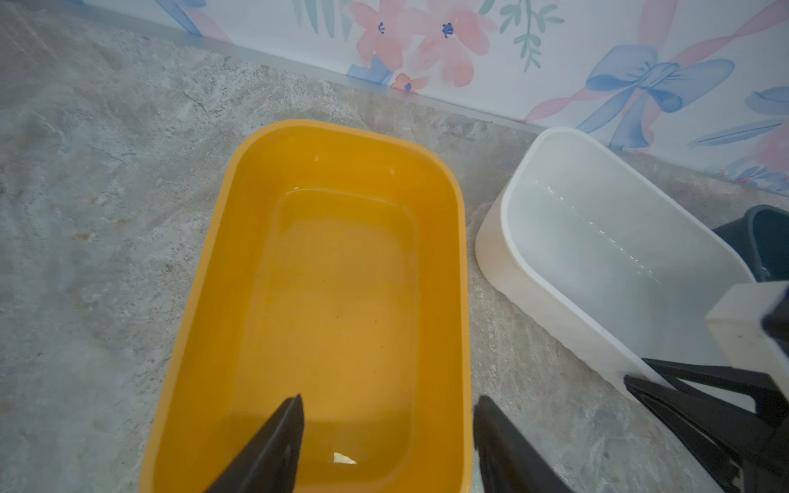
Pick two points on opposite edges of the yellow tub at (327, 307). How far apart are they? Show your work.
Actual span ≈ 16.7 cm
Opposite edges: (186, 306), (467, 306)
Span in pixels = 467 - 186 = 281 px
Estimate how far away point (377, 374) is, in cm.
21.8
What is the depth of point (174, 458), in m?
0.144
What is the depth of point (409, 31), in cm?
28.5
